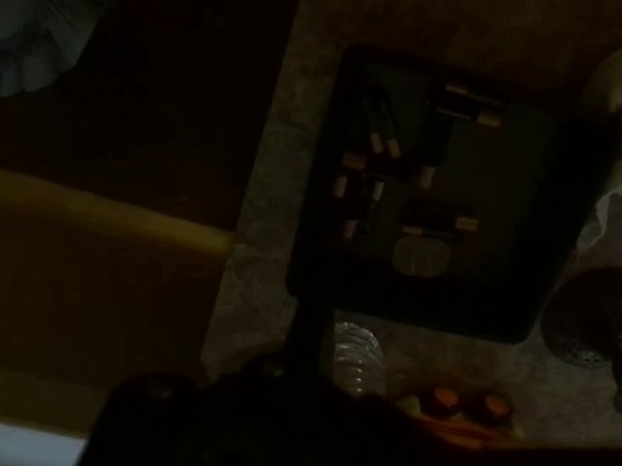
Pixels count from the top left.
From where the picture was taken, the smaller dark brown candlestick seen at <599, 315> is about 0.46 metres away.
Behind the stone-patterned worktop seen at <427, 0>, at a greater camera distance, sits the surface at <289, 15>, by 0.53 metres.
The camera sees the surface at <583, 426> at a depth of 0.53 metres.
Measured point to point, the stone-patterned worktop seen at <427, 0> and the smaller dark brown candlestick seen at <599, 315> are 0.26 metres apart.
